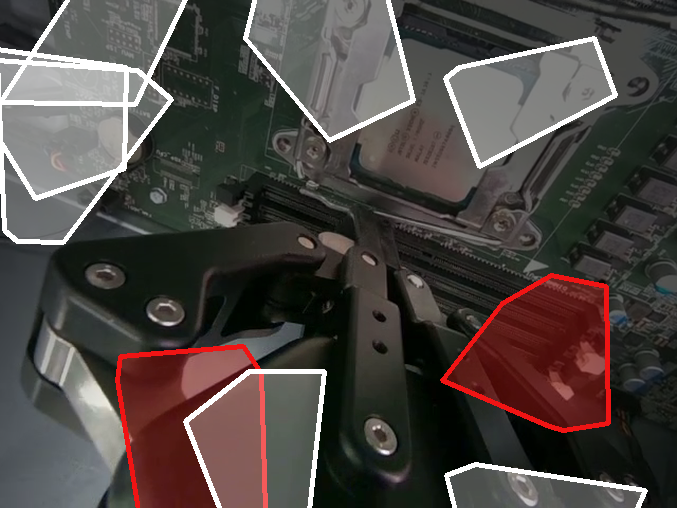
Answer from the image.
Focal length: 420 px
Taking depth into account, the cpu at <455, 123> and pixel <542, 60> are 2.8 cm apart.
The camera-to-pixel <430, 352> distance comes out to 9.6 cm.
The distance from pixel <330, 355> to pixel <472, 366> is 3.2 cm.
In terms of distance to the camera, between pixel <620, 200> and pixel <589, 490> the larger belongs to pixel <620, 200>.
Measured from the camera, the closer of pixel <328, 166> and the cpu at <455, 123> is the cpu at <455, 123>.
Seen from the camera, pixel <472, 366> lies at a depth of 9.1 cm.
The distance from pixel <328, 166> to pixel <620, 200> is 9.6 cm.
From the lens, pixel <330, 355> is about 8.5 cm away.
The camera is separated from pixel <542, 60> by 11.3 cm.
